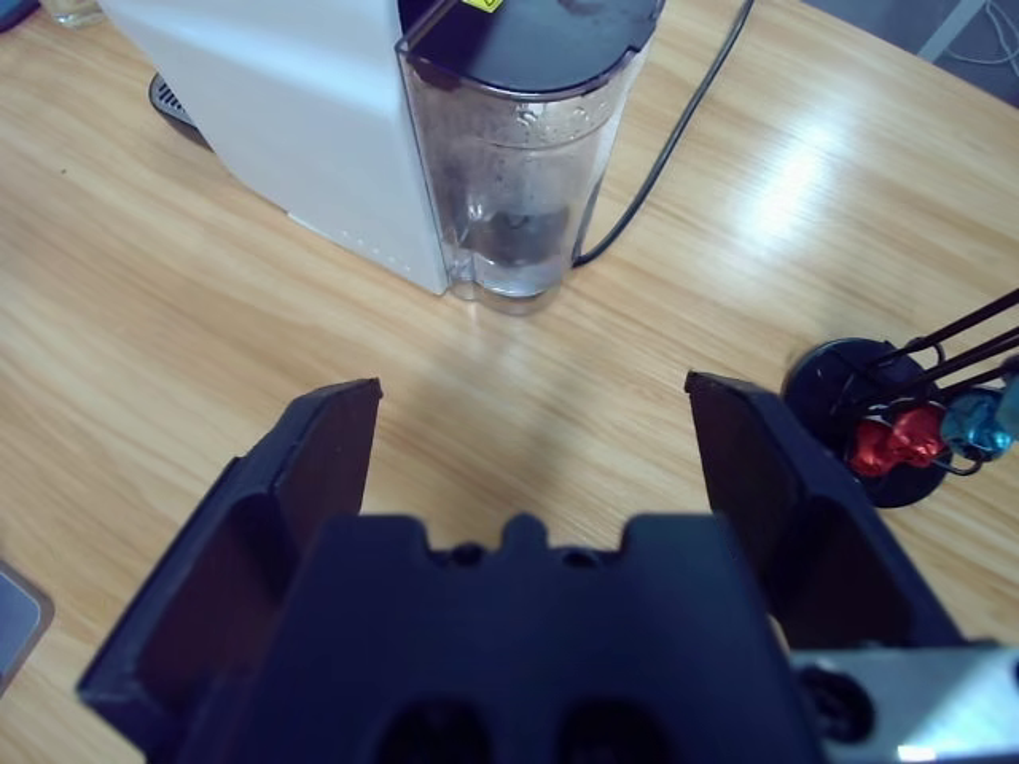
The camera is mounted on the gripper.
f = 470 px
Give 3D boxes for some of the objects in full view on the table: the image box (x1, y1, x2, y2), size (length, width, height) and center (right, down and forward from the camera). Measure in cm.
- clear glass: [400, 48, 646, 312], [8.2, 2.3, 16.1], [0.4, -7.8, 24.4] cm

